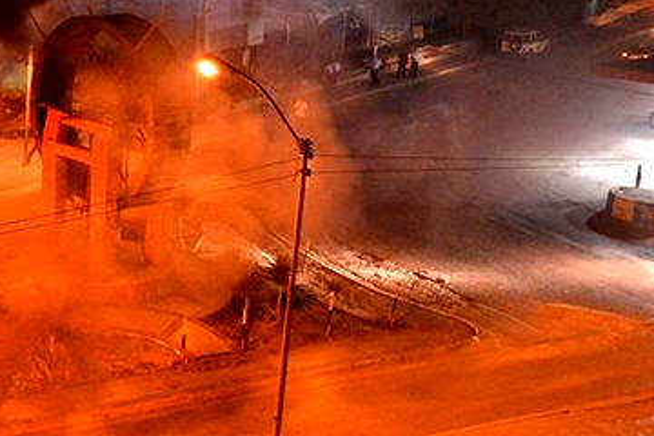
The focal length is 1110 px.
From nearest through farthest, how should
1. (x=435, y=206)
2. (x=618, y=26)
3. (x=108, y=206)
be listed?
(x=108, y=206) < (x=435, y=206) < (x=618, y=26)

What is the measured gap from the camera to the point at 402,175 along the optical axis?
31.9 metres

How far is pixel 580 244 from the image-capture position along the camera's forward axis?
93.6 feet

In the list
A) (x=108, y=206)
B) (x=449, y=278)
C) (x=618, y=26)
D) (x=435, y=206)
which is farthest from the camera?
(x=618, y=26)

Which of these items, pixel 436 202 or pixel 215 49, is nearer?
pixel 436 202

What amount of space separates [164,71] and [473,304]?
822 cm

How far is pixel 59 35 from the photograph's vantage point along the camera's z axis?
20.5 meters

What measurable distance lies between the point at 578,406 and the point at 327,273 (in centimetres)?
665

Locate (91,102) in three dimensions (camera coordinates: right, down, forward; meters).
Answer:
(-5.06, -2.49, 23.46)

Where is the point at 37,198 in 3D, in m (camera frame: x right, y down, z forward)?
(-6.82, -0.44, 25.59)

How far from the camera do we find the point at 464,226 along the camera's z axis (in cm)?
2892

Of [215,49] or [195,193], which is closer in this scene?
[195,193]

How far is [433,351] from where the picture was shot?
2111cm

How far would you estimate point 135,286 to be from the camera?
2118 centimetres

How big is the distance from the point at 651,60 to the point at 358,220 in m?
13.5

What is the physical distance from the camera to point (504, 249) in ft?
90.6

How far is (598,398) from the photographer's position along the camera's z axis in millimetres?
19921

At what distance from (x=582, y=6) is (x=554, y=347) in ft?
148

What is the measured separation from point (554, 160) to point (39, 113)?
1834cm

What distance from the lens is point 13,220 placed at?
2387cm

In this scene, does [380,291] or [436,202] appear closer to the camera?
[380,291]

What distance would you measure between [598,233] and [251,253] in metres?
9.90

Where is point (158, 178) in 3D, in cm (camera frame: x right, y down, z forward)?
(-330, -77, 2158)
